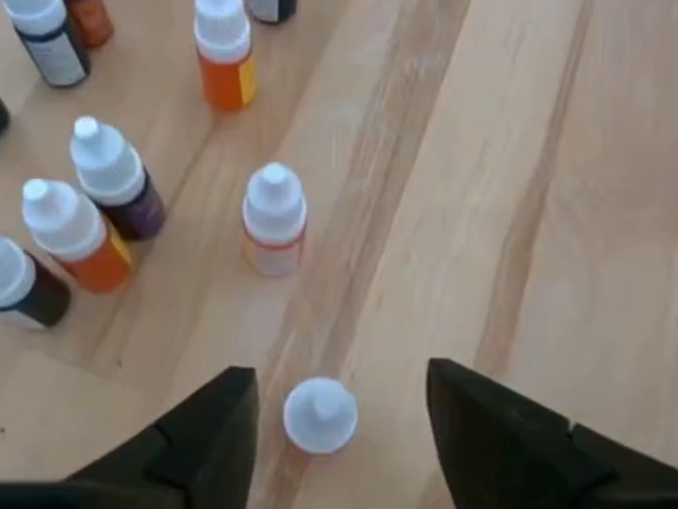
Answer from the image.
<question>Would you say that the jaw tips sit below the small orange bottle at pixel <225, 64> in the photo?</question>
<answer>yes</answer>
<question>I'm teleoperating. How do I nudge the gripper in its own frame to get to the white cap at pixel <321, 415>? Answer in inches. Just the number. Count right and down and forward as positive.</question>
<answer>-0.1, 0.8, 0.6</answer>
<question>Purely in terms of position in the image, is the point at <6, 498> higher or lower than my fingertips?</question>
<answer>lower</answer>
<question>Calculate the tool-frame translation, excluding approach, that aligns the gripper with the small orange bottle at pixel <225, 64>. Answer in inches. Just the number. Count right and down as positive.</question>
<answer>-1.3, -2.6</answer>
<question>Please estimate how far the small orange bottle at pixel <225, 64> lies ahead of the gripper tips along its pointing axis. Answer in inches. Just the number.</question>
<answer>3.3</answer>
